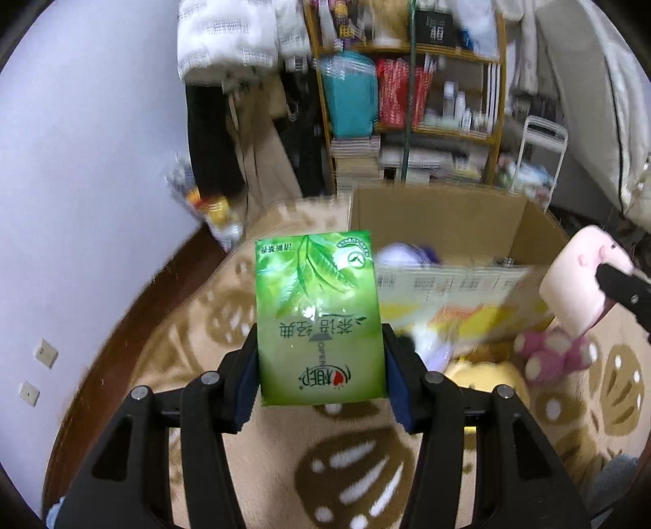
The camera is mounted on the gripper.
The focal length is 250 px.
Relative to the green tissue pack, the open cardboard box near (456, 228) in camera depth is farther.
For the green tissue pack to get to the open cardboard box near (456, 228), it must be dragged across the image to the right.
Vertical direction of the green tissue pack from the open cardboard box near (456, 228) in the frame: down
